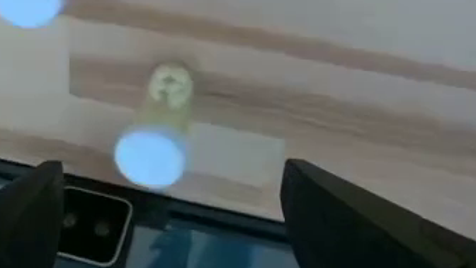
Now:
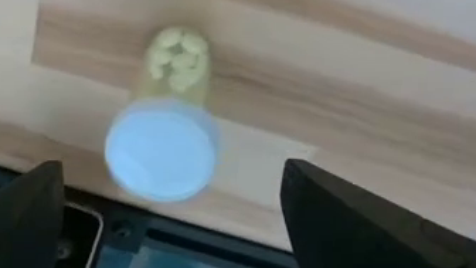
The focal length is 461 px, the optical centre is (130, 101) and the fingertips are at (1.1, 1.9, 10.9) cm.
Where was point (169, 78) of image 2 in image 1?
[166, 100]
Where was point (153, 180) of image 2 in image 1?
[147, 174]
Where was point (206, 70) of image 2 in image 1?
[190, 92]
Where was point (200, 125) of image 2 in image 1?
[170, 133]
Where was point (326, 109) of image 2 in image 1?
[285, 112]
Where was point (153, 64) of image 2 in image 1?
[154, 91]
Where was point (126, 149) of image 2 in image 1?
[128, 153]
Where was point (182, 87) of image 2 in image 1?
[175, 105]
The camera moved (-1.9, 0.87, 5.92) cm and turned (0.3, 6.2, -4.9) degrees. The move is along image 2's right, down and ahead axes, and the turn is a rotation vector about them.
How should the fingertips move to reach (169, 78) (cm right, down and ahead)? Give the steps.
Same point in image 1: (166, 100)
Lens distortion: small
Corrected for the turn = (166, 100) rotated by (-0.3, -6.2, 4.9) degrees = (116, 103)
Disparity in x = 116 - 169 = -53 px
Pixels from centre = 116 - 130 = -14 px
Depth = (focal length · move right - pixels from centre · move ahead) / disparity = (461 · (-1.9) - (-14) · 5.92) / (-53) = (-875.9 - (-82.88)) / (-53) = -793.02 / (-53) = 15.0 cm
Right of the camera = (x - centre x) · depth / focal length = (169 - 130) · 15.0 / 461 = 1.3 cm
Down from the camera = (y - centre y) · depth / focal length = (78 - 101) · 15.0 / 461 = -0.7 cm
Offset = (right, down, depth) - fingertips = (1.3, -0.7, 15.0) - (1.1, 1.9, 10.9) = (0.2, -2.6, 4.1) cm
Would the fingertips close on that exact spot? no
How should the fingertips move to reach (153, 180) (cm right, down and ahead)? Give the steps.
Same point in image 1: (147, 174)
Lens distortion: small
Corrected for the turn = (147, 174) rotated by (-0.3, -6.2, 4.9) degrees = (91, 176)
Disparity in x = 91 - 153 = -62 px
Pixels from centre = 91 - 130 = -39 px
Depth = (focal length · move right - pixels from centre · move ahead) / disparity = (461 · (-1.9) - (-39) · 5.92) / (-62) = (-875.9 - (-230.88)) / (-62) = -645.02 / (-62) = 10.4 cm
Right of the camera = (x - centre x) · depth / focal length = (153 - 130) · 10.4 / 461 = 0.5 cm
Down from the camera = (y - centre y) · depth / focal length = (180 - 101) · 10.4 / 461 = 1.8 cm
Offset = (right, down, depth) - fingertips = (0.5, 1.8, 10.4) - (1.1, 1.9, 10.9) = (-0.6, -0.1, -0.5) cm
Would the fingertips close on that exact spot? yes
